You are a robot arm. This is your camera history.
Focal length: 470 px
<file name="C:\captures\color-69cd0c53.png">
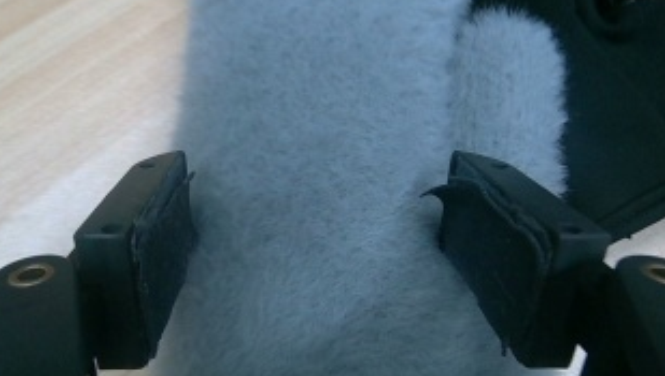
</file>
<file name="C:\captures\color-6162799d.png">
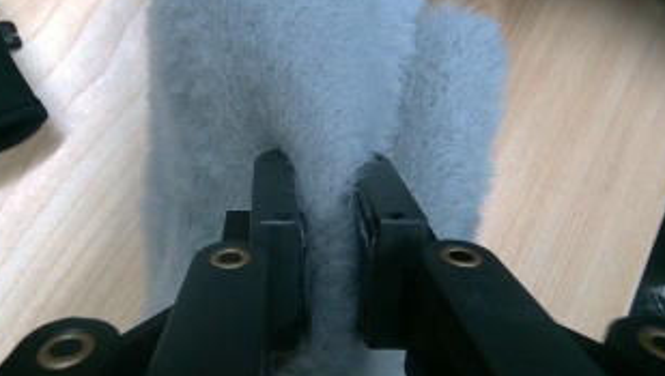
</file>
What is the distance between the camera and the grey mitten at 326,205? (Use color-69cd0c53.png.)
0.123 meters

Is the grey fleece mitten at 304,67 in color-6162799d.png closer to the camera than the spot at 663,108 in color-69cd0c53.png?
Yes

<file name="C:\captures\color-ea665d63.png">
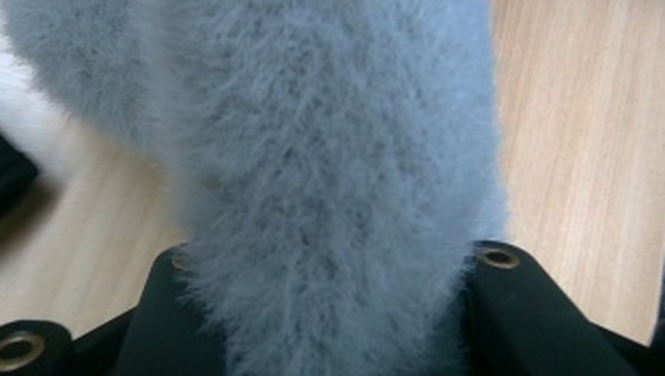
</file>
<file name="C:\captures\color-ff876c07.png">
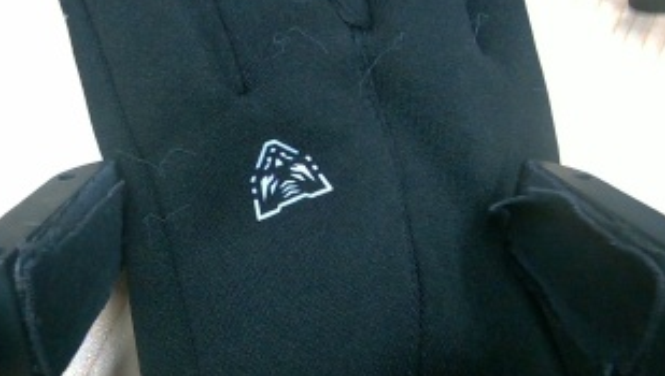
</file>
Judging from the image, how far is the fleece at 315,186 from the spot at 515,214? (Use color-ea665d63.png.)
0.144 meters

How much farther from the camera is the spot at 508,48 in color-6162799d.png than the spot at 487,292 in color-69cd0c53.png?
0.132 meters

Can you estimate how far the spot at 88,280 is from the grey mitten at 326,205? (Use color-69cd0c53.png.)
0.064 meters

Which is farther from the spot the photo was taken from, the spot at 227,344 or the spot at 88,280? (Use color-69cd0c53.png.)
The spot at 227,344

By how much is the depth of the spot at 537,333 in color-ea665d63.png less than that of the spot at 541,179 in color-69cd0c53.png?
0.062 meters

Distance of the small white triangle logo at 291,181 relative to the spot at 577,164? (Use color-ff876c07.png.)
0.072 meters

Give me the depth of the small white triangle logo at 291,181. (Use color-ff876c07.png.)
0.098 meters

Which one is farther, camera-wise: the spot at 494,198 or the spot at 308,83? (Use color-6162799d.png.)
The spot at 494,198

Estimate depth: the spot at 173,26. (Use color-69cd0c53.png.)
0.150 meters

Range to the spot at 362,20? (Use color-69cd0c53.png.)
0.143 meters

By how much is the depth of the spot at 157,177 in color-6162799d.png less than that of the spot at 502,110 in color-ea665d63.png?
0.034 meters

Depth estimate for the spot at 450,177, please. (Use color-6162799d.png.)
0.135 meters

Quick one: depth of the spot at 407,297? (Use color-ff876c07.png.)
0.095 meters

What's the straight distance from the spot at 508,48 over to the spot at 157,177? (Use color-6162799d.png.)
0.168 meters

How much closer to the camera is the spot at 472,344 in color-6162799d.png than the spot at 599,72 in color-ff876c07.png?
0.086 meters

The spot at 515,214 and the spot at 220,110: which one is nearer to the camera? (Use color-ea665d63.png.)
The spot at 220,110

